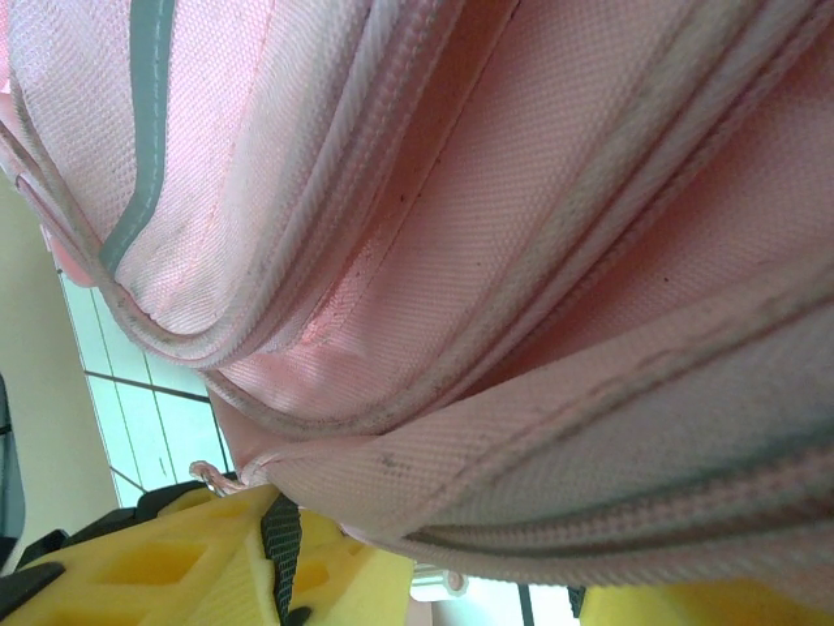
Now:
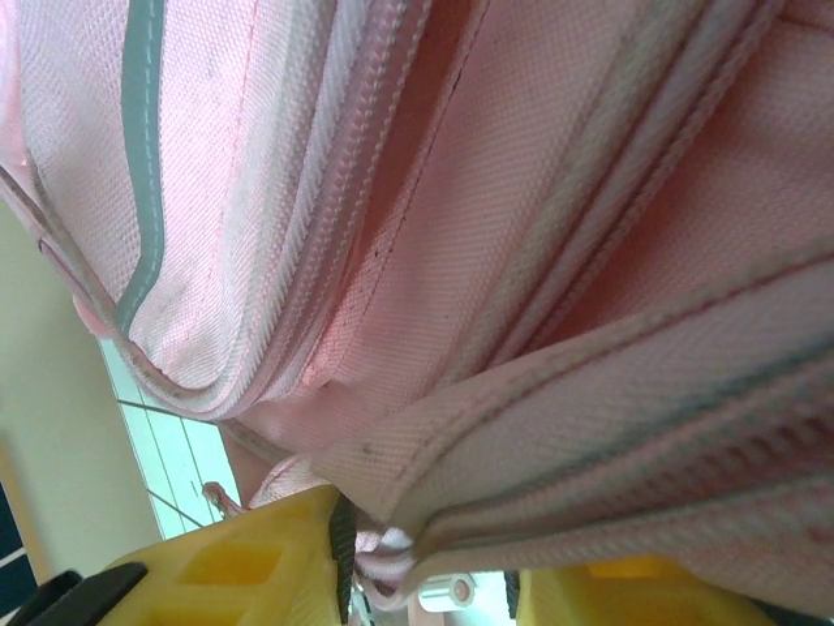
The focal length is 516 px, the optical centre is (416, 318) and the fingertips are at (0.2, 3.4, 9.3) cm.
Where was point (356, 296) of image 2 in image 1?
[374, 245]
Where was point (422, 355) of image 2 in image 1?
[445, 307]
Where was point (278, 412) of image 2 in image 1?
[273, 368]
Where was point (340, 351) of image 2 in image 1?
[349, 304]
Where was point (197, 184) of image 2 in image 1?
[208, 112]
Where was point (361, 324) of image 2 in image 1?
[377, 274]
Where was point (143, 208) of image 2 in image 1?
[144, 136]
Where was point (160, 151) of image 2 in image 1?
[170, 72]
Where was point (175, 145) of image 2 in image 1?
[187, 66]
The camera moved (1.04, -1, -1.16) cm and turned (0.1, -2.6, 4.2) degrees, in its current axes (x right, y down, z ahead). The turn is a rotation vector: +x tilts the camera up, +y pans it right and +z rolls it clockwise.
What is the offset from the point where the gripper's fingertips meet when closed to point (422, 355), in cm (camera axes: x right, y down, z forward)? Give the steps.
In image 1: (445, 307)
Lens distortion: small
Corrected for the turn = (445, 307) rotated by (-0.1, 2.6, -4.2) degrees = (468, 305)
Disparity in y = 305 - 355 = -50 px
Pixels from centre = 305 - 318 = -13 px
Depth = (focal length * move down - pixels from centre * move ahead) / disparity = (516 * (-1) - (-13) * (-1.16)) / (-50) = (-516 - 15.08) / (-50) = -531.08 / (-50) = 10.6 cm
Right of the camera = (x - centre x) * depth / focal length = (422 - 416) * 10.6 / 516 = 0.1 cm
Down from the camera = (y - centre y) * depth / focal length = (355 - 318) * 10.6 / 516 = 0.8 cm
From the fingertips = (right, down, depth) - fingertips = (0.1, 0.8, 10.6) - (0.2, 3.4, 9.3) = (-0.1, -2.6, 1.3) cm
Between the fingers? no
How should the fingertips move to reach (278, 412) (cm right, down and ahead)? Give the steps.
In image 1: (273, 368)
Lens distortion: small
Corrected for the turn = (273, 368) rotated by (-0.1, 2.6, -4.2) degrees = (302, 378)
Disparity in y = 378 - 412 = -34 px
Pixels from centre = 378 - 318 = 60 px
Depth = (focal length * move down - pixels from centre * move ahead) / disparity = (516 * (-1) - 60 * (-1.16)) / (-34) = (-516 - (-69.6)) / (-34) = -446.4 / (-34) = 13.1 cm
Right of the camera = (x - centre x) * depth / focal length = (278 - 416) * 13.1 / 516 = -3.5 cm
Down from the camera = (y - centre y) * depth / focal length = (412 - 318) * 13.1 / 516 = 2.4 cm
From the fingertips = (right, down, depth) - fingertips = (-3.5, 2.4, 13.1) - (0.2, 3.4, 9.3) = (-3.7, -1.0, 3.8) cm
Between the fingers? no
